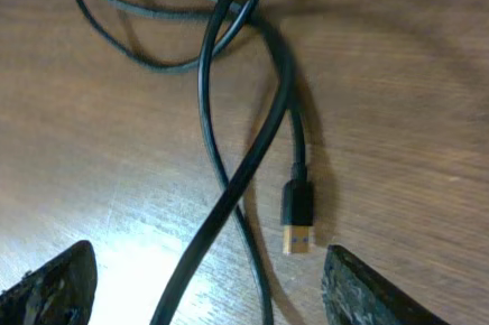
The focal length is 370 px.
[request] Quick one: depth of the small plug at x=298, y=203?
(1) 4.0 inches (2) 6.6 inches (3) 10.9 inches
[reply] 2
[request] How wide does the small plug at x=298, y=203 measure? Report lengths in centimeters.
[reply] 1.4 centimeters
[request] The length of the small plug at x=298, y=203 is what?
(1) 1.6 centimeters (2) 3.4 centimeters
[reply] 2
